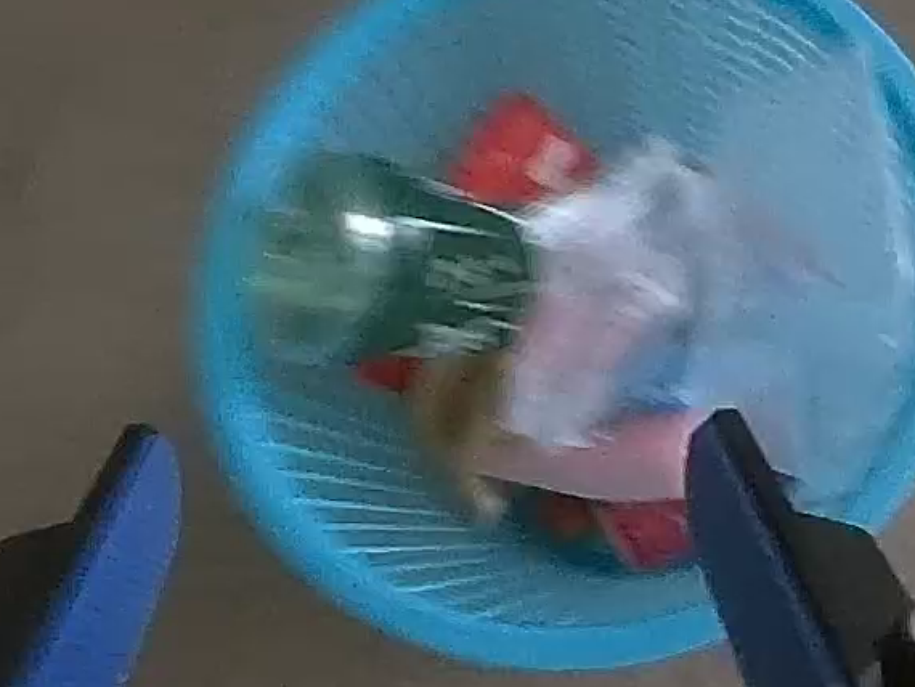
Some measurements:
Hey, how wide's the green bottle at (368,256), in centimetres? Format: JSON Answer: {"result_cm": 6.1}
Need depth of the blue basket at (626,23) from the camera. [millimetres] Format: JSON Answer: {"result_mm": 360}
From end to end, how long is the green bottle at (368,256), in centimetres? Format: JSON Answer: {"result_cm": 9.2}
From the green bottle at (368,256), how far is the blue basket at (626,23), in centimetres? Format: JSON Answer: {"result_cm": 13.9}
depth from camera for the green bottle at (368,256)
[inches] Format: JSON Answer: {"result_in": 11.7}
